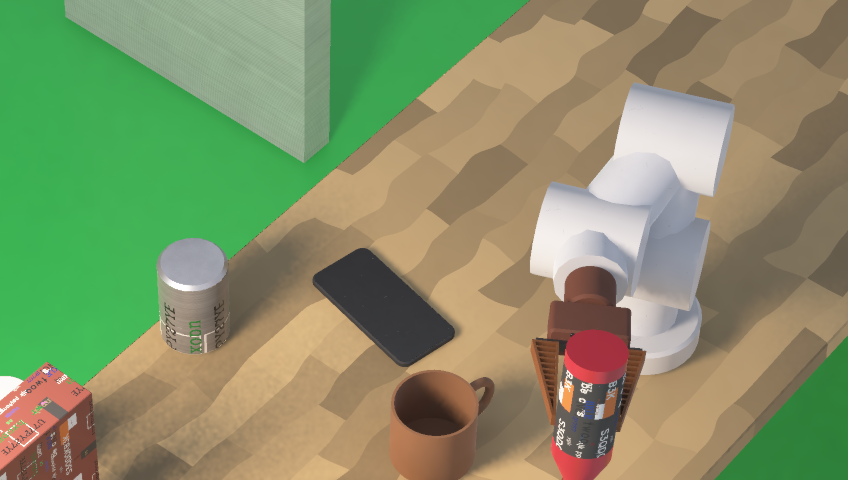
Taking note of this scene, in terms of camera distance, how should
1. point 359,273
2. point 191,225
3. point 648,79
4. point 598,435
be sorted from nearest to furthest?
point 598,435
point 359,273
point 648,79
point 191,225

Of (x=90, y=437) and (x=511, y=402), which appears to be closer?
(x=90, y=437)

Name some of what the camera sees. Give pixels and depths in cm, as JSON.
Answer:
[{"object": "can", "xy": [193, 296], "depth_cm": 286.4}, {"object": "phone", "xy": [383, 307], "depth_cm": 298.0}]

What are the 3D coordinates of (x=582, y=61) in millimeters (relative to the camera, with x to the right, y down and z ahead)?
(186, -209, 3256)

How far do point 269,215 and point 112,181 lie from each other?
9.44 inches

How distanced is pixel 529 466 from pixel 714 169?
35.9 centimetres

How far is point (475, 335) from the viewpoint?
2969 millimetres

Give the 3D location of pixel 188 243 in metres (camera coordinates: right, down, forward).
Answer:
(-0.245, 0.004, 2.896)

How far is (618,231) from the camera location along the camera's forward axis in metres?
2.774

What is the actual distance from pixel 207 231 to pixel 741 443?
4.286 feet

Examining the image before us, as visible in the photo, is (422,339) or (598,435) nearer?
(598,435)

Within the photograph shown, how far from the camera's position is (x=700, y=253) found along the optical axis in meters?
2.847

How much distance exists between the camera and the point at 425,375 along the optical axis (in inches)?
111.57

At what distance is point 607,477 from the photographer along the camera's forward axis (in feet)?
9.343

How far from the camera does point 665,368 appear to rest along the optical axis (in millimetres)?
2934

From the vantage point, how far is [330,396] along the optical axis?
9.536 feet

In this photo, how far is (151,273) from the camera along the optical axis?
395.7 cm

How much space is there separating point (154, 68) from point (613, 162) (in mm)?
1535
